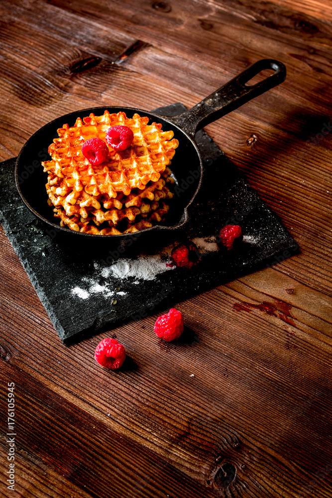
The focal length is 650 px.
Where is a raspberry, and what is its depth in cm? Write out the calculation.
Position in the image: (169, 325)
Edge pixels: (161, 337), (179, 311)
Size in pixels = √((179 − 161)² + (337 − 311)²) = 32 px
True size ≈ 2.3 cm
Distance from the camera = focal length × true size / size in pixels = 650 × 2.3 / 32 = 46.7 cm
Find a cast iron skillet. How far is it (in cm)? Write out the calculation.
Position in the image: (180, 160)
Edge pixels: (21, 196), (283, 78)
Size in pixels = √((283 − 21)² + (196 − 78)²) = 287 px
True size ≈ 24.4 cm
Distance from the camera = focal length × true size / size in pixels = 650 × 24.4 / 287 = 55.3 cm
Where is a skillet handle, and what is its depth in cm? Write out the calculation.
Position in the image: (230, 96)
Edge pixels: (179, 127), (283, 64)
Size in pixels = √((283 − 179)² + (127 − 64)²) = 122 px
True size ≈ 10.4 cm
Distance from the camera = focal length × true size / size in pixels = 650 × 10.4 / 122 = 55.4 cm
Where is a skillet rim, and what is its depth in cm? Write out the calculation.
Position in the image: (119, 235)
Edge pixels: (15, 174), (201, 176)
Size in pixels = √((201 − 15)² + (176 − 174)²) = 186 px
True size ≈ 13.7 cm
Distance from the camera = focal length × true size / size in pixels = 650 × 13.7 / 186 = 47.9 cm
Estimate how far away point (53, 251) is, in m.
0.53
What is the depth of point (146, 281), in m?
0.52
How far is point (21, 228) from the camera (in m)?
0.54
